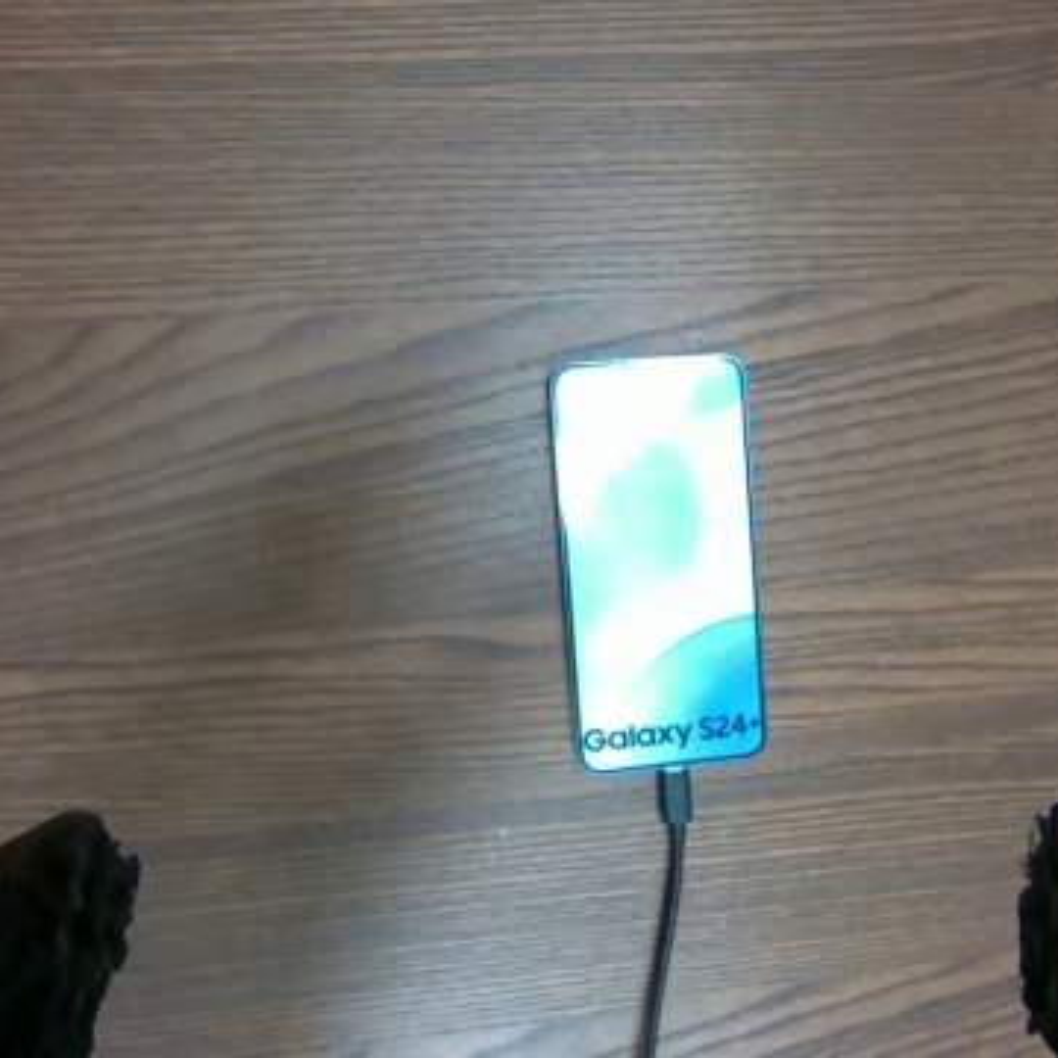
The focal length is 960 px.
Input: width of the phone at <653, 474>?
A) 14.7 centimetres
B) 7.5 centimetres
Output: B
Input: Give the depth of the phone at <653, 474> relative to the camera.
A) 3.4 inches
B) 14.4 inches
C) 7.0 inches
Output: B
